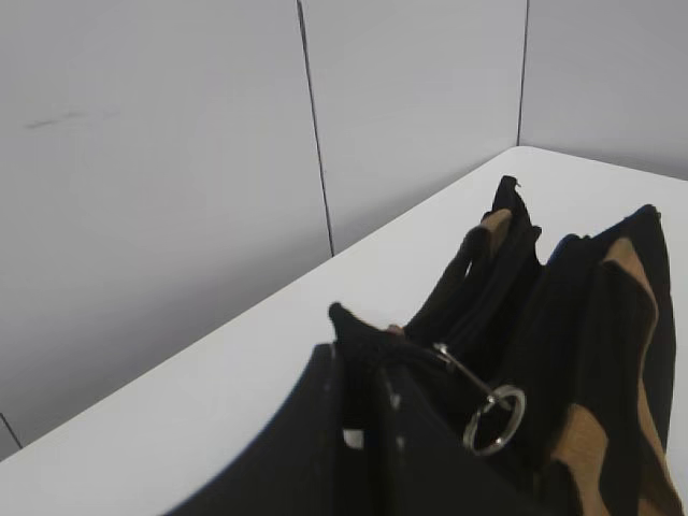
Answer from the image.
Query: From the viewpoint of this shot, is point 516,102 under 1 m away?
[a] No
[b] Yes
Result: b
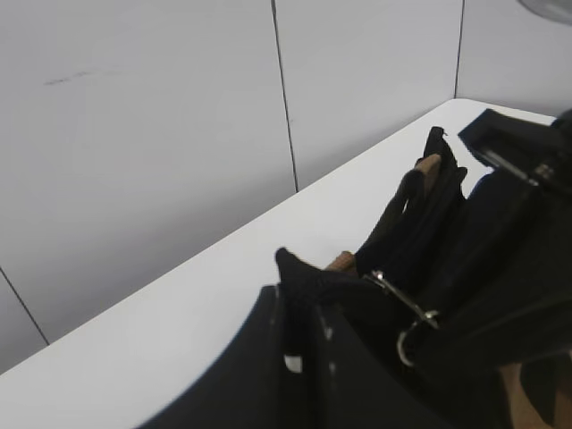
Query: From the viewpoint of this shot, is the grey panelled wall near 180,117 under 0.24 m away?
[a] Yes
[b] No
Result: b
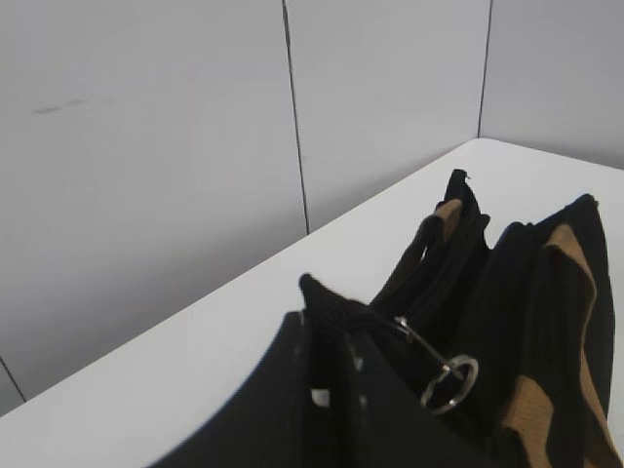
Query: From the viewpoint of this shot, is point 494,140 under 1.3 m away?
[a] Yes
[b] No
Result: a
